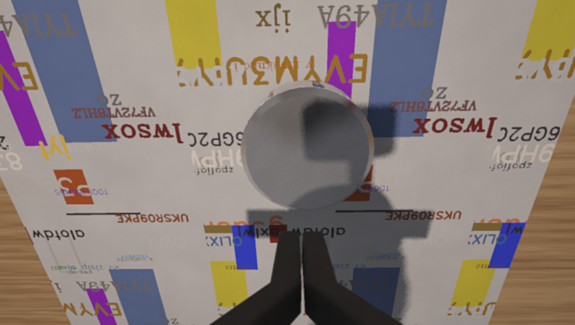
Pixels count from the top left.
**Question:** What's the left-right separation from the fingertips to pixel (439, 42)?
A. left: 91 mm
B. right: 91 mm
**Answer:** B. right: 91 mm

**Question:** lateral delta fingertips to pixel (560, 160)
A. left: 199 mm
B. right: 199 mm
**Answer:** B. right: 199 mm

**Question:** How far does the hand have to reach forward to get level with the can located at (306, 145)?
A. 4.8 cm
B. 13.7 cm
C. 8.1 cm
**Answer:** C. 8.1 cm

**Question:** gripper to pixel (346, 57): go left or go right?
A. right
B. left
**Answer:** A. right

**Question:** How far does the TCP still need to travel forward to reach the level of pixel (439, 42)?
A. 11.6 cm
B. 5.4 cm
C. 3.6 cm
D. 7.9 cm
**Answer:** A. 11.6 cm

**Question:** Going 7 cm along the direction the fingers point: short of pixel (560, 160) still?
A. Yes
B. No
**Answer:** A. Yes

